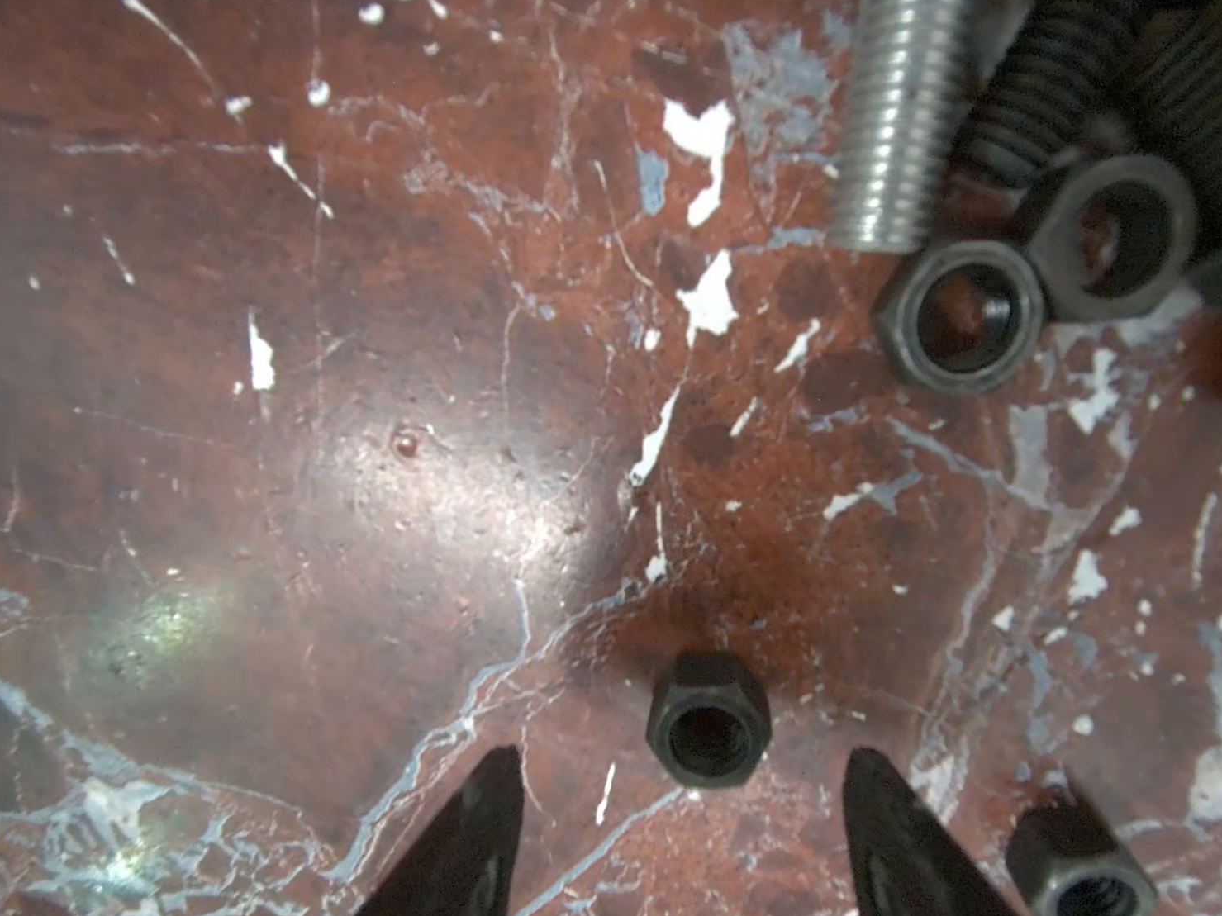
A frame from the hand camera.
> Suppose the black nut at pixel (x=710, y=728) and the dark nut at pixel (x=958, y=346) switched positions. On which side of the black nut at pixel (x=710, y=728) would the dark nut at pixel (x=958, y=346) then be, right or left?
left
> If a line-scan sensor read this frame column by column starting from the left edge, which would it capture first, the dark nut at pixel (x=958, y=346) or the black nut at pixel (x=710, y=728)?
the black nut
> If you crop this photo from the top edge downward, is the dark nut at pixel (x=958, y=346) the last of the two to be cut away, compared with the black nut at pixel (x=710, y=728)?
no
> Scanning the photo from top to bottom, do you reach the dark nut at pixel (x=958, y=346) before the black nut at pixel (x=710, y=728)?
yes
